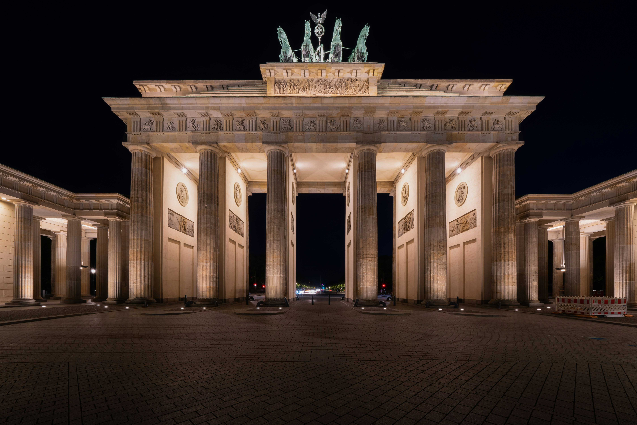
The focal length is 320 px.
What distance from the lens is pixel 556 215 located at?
92.6 ft

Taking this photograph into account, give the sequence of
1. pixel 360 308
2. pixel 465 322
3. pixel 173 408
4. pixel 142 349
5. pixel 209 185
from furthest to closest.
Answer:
pixel 209 185
pixel 360 308
pixel 465 322
pixel 142 349
pixel 173 408

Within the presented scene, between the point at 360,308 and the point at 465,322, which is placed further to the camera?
the point at 360,308

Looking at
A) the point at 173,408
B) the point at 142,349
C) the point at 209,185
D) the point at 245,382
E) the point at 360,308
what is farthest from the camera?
the point at 209,185

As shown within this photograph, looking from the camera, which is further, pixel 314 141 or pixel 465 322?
pixel 314 141

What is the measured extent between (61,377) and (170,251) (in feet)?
69.7

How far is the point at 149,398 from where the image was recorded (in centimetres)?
467

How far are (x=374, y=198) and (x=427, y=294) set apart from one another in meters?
7.44

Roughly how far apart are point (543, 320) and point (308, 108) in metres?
18.2

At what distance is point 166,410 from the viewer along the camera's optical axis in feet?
13.9

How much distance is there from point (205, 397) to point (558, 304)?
20141 millimetres

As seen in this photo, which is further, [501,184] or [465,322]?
[501,184]

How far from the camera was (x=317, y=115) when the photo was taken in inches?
902

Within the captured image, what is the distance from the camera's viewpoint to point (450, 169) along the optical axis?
2986 cm

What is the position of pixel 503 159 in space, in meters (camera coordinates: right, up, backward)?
(13.08, 3.72, -22.62)

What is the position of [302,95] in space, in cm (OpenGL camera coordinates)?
(-118, 863, -2364)

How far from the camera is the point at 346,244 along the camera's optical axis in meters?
34.7

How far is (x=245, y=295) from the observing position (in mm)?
33438

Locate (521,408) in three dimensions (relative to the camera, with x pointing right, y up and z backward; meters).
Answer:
(2.76, -2.66, -4.34)

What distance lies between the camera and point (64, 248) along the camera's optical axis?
36375mm

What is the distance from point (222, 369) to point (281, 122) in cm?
1937

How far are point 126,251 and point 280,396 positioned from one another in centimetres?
3061

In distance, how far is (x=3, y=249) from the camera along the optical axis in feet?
86.6
